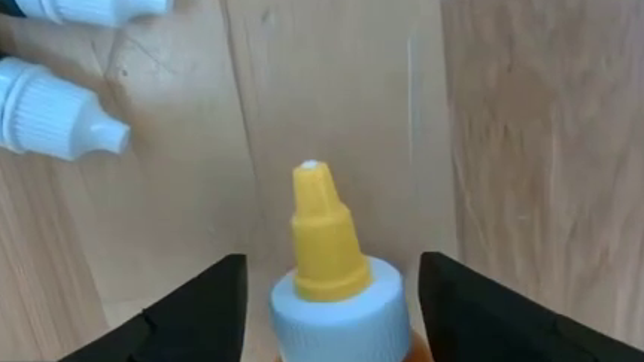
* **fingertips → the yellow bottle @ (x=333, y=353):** 2.3 centimeters
